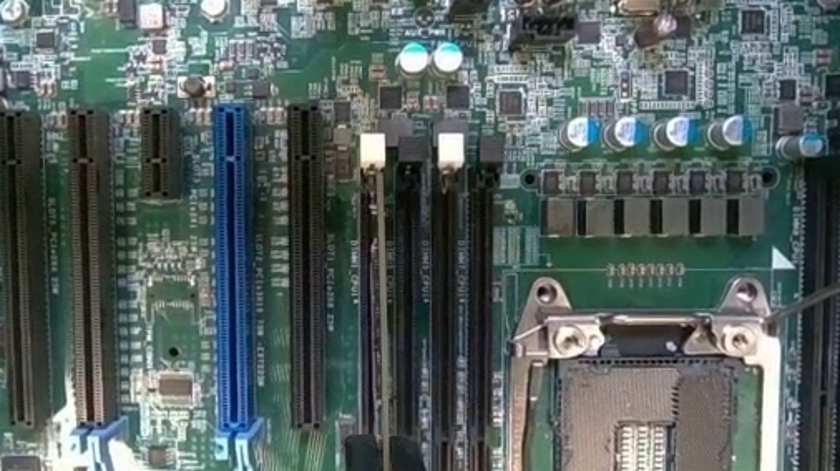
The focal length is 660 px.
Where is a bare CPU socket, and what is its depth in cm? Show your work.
Location: (643, 450)
Edge pixels: (512, 420), (781, 428)
Size in the image = √((781 − 512)² + (428 − 420)²) = 269 px
Actual size ≈ 7.6 cm
Depth = focal length × actual size ÷ size in the image = 660 × 7.6 ÷ 269 = 18.6 cm
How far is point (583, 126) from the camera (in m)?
0.176
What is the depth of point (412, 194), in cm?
18.1
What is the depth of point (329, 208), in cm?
18.7
